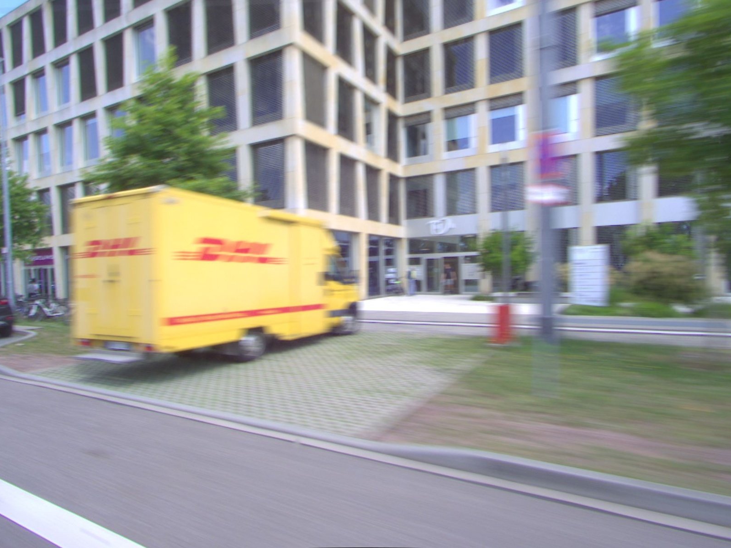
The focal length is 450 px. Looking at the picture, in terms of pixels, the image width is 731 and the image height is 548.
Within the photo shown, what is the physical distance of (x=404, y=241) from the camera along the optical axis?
28743 millimetres

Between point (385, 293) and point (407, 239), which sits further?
point (407, 239)

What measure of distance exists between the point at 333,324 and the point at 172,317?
5109 millimetres

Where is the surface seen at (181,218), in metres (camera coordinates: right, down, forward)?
(-2.78, -0.81, 6.79)

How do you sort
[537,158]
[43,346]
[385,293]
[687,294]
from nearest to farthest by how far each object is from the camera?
[537,158]
[43,346]
[687,294]
[385,293]

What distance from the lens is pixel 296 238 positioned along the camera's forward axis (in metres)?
9.33

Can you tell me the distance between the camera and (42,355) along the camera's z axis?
8948 mm

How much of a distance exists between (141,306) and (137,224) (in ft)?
3.85

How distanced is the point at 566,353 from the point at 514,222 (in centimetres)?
1864

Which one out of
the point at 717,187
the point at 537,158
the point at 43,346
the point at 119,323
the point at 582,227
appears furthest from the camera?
the point at 582,227

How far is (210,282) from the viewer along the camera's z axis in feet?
23.9

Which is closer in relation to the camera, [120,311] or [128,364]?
[120,311]

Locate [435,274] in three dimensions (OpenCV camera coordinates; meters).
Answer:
(5.24, 0.03, 33.70)

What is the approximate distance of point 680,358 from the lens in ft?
23.5

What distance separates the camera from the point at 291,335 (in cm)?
909

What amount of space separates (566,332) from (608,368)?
3.96 m

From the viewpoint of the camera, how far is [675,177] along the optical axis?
7926 millimetres

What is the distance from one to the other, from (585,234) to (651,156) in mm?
17379

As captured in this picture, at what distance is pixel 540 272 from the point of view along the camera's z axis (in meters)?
8.94

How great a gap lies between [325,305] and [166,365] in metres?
3.66

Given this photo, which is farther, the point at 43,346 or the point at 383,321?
the point at 383,321

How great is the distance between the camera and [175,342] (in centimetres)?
664

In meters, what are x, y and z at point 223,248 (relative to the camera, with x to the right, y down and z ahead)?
(-2.39, -0.42, 7.53)
